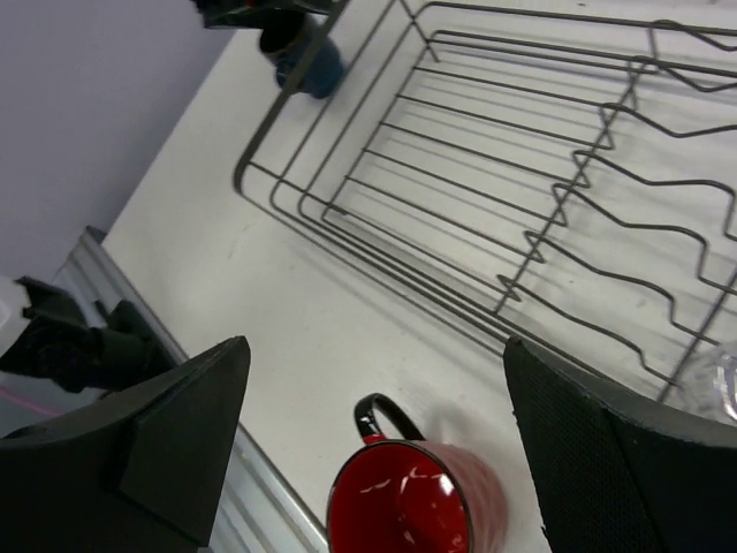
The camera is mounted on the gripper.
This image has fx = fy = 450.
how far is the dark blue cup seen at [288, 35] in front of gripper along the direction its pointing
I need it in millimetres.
406
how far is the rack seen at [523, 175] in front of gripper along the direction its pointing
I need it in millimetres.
210
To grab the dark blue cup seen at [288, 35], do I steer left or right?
left
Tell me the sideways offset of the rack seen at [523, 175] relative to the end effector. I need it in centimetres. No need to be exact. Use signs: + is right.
+12
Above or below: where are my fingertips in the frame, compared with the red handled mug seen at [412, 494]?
Above.
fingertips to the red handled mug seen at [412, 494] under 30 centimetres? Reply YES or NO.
YES.
